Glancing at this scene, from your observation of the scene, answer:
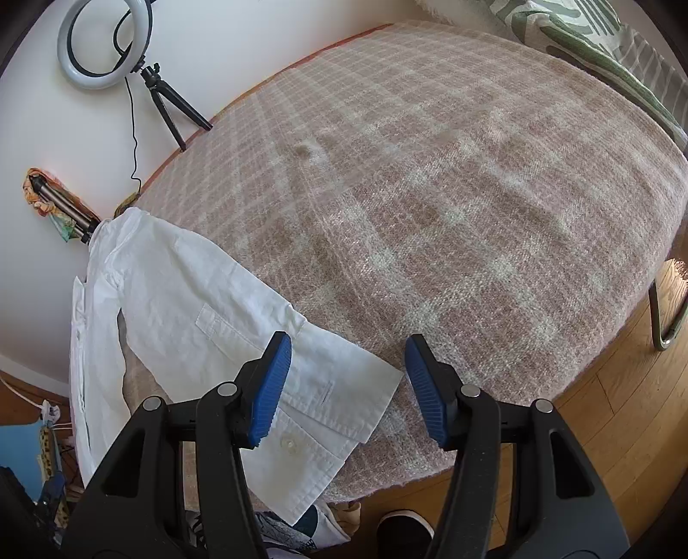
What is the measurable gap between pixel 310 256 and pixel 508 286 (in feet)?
0.373

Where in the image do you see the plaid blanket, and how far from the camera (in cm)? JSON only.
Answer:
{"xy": [452, 194], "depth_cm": 14.5}

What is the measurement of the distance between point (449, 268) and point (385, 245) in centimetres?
3.8

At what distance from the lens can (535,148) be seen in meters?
0.135

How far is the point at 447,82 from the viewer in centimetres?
19.8

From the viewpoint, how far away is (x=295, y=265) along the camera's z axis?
0.538 feet

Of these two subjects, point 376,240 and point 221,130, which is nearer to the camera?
point 376,240

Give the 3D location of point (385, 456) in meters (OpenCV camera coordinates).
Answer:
(0.018, 0.083, 0.097)

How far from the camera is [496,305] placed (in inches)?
4.25

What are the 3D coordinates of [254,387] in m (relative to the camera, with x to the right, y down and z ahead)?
(-0.029, 0.037, 0.076)

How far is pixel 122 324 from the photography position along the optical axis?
233mm

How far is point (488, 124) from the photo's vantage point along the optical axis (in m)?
0.158

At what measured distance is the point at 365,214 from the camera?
16.2cm

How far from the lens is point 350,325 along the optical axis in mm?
133

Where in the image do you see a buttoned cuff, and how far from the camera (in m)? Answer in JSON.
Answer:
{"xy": [339, 400], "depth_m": 0.116}

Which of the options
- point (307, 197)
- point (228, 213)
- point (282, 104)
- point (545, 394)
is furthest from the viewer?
point (282, 104)

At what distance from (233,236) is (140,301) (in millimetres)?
128

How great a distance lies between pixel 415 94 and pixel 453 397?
24.8cm

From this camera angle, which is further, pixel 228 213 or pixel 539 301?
pixel 228 213
